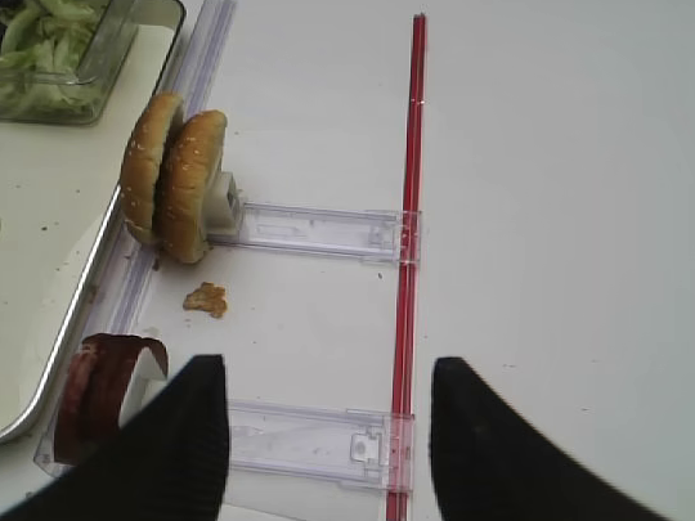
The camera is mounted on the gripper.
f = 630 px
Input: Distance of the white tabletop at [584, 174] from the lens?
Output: 17.0 inches
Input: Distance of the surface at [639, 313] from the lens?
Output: 14.8 inches
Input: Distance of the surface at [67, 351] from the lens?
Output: 13.9 inches
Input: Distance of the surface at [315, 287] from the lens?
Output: 15.0 inches
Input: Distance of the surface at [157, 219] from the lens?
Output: 13.5 inches
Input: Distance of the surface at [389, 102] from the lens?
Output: 18.4 inches
